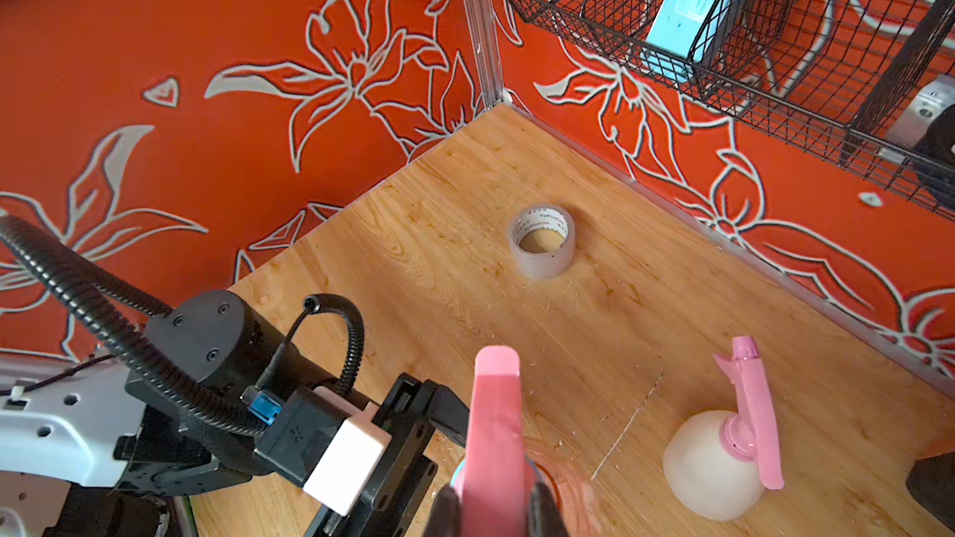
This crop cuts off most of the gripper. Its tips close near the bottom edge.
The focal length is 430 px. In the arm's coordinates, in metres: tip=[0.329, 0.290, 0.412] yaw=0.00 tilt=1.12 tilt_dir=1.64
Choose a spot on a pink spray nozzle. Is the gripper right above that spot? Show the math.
Pink spray nozzle: at (747, 432)
Going straight down, the gripper lands at: (498, 509)
Error right in the picture ≈ 0.144 m
Error up in the picture ≈ 0.079 m
Picture right, in the arm's axes = (cos(yaw), sin(yaw)) = (cos(0.00), sin(0.00)) = (1.000, 0.000)
Picture up, in the arm's axes = (-sin(yaw), cos(yaw)) = (0.000, 1.000)
Move = error right * picture right + error up * picture up = 0.144 * (1.000, 0.000) + 0.079 * (0.000, 1.000) = (0.144, 0.079) m
Goal = tip + move = (0.329, 0.290) + (0.144, 0.079) = (0.473, 0.369) m
Distance to move = sqrt(0.144^2 + 0.079^2) = 0.164 m
Lined up (within 0.02 m)? 0.164 >= 0.02, so no
